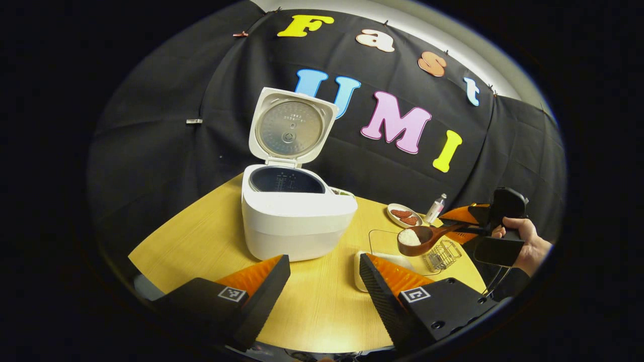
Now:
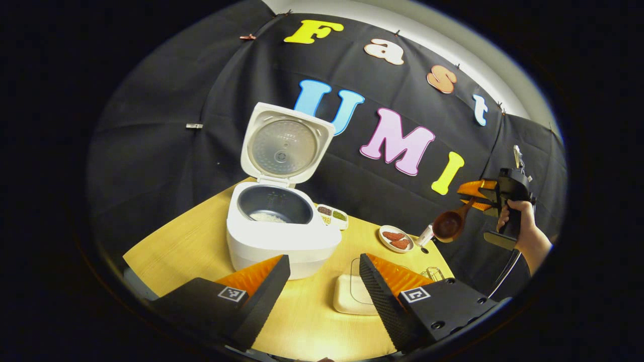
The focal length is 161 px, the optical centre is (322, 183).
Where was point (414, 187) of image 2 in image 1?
[416, 165]
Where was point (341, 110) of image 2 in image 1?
[339, 95]
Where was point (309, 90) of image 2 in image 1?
[306, 78]
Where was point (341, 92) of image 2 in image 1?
[338, 79]
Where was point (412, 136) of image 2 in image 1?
[410, 116]
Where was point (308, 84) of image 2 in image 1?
[305, 73]
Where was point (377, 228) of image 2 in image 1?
[385, 207]
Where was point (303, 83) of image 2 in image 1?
[300, 73]
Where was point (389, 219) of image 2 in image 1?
[395, 197]
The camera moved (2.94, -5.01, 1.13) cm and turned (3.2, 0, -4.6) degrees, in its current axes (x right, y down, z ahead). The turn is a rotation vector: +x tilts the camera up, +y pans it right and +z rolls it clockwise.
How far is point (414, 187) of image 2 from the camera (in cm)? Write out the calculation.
Match in image 1: (416, 165)
Lens distortion: too large to triangulate
Depth by eye ~ 80.4 cm
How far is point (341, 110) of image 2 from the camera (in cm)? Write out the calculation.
Match in image 1: (339, 95)
Lens distortion: too large to triangulate
Depth by eye ~ 71.1 cm
